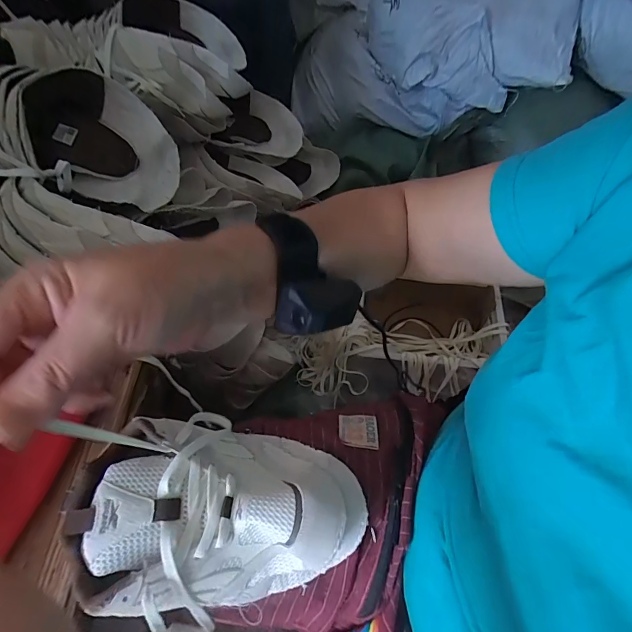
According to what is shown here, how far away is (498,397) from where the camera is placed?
24.3 centimetres

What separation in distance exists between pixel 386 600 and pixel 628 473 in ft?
0.84

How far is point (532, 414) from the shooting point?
0.22 meters

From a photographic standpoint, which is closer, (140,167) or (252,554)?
(252,554)

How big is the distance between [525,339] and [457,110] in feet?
3.15

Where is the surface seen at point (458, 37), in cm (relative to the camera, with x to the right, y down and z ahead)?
(30.8, -60.1, 85.1)

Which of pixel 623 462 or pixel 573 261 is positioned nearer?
pixel 623 462

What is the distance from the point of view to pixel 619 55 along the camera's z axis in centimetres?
88.2

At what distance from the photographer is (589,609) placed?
177mm

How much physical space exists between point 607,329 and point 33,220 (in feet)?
1.72

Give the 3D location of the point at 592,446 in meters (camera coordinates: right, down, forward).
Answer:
(0.136, 0.065, 0.195)

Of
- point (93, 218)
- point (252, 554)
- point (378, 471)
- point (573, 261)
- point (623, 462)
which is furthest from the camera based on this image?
point (93, 218)

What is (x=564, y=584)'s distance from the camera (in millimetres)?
189

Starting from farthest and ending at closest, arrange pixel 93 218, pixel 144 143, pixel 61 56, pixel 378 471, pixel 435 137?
pixel 435 137 → pixel 61 56 → pixel 144 143 → pixel 93 218 → pixel 378 471

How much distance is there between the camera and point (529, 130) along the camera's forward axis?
3.426 ft

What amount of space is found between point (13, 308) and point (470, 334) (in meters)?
0.79

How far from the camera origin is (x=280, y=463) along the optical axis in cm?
35.0

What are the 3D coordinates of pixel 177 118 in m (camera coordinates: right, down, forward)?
(-0.222, -0.317, 0.632)

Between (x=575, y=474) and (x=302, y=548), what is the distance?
197 mm

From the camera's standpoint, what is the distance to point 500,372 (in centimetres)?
25.1

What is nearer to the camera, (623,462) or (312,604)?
(623,462)

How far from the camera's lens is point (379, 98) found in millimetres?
1065

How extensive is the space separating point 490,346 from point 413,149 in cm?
61.3
